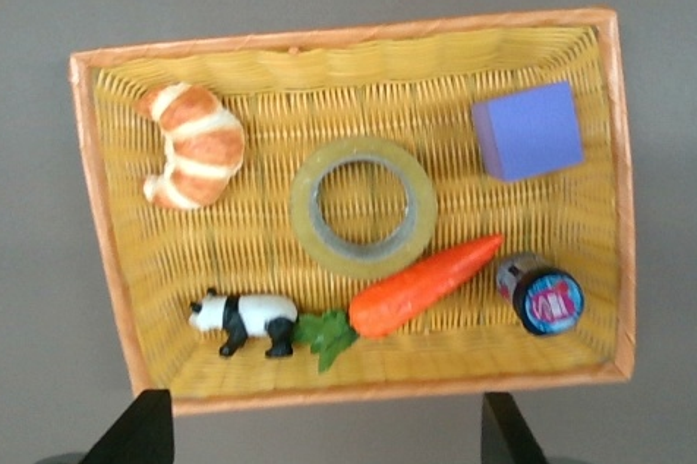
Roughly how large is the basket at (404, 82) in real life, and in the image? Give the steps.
Physical span ~ 39.7 cm
Opposite edges: (99, 236), (631, 190)
Span in the image = sqrt((631 - 99)**2 + (236 - 190)**2) = 534 px
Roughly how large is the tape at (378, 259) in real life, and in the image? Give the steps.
Physical span ~ 11.2 cm
Opposite edges: (290, 208), (437, 208)
Span in the image = 437 - 290 = 147 px
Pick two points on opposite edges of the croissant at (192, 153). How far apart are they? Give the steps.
Physical span ~ 9.3 cm
Opposite edges: (187, 84), (197, 207)
Span in the image = sqrt((197 - 187)**2 + (207 - 84)**2) = 123 px
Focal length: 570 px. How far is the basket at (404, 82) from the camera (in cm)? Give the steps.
Depth = focal length * physical span / span in the image = 570 * 39.7 / 534 = 42.4 cm
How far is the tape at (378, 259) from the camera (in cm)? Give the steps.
Depth = focal length * physical span / span in the image = 570 * 11.2 / 147 = 43.4 cm
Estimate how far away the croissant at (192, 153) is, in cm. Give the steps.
Depth = focal length * physical span / span in the image = 570 * 9.3 / 123 = 43.1 cm
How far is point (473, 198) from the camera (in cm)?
47.9
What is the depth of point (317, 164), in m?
0.427
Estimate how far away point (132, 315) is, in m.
0.440
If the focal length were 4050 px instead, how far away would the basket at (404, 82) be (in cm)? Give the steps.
Depth = focal length * physical span / span in the image = 4050 * 39.7 / 534 = 301.1 cm
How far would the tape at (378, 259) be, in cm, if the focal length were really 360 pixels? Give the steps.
Depth = focal length * physical span / span in the image = 360 * 11.2 / 147 = 27.4 cm
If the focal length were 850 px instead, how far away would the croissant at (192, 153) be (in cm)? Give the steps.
Depth = focal length * physical span / span in the image = 850 * 9.3 / 123 = 64.3 cm
